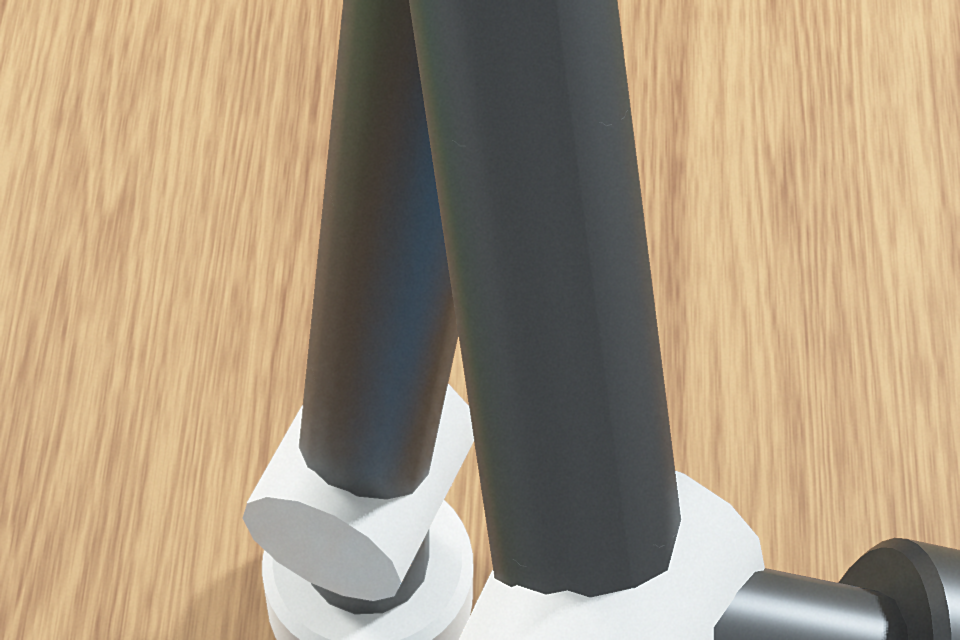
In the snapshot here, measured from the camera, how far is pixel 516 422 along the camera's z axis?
496mm

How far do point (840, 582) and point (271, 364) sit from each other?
0.39 meters

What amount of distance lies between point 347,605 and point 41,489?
0.15 metres

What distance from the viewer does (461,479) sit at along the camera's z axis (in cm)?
88.7

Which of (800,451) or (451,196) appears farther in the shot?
(800,451)

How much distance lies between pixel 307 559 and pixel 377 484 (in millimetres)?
54

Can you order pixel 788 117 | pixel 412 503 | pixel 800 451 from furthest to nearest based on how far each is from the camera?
1. pixel 788 117
2. pixel 800 451
3. pixel 412 503

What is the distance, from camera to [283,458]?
75.4 cm

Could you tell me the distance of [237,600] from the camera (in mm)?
856

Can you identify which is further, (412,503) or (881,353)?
(881,353)

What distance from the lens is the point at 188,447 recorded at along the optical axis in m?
0.89

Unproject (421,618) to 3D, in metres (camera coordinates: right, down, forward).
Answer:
(-0.021, 0.109, 0.815)

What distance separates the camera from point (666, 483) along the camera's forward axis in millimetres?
509

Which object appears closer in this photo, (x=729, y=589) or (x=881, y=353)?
(x=729, y=589)

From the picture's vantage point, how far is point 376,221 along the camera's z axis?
0.60m

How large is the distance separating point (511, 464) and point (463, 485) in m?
0.39

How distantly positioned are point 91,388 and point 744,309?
271 millimetres

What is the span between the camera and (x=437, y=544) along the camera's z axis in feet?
2.73

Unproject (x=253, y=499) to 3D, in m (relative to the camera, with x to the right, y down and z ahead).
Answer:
(-0.076, 0.060, 0.751)

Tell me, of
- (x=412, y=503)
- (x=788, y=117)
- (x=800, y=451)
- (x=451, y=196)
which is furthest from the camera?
(x=788, y=117)

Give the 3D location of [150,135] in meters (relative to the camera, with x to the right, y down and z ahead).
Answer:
(-0.144, -0.081, 0.979)

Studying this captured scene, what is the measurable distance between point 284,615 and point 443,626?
0.191 feet

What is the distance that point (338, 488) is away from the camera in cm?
73.8
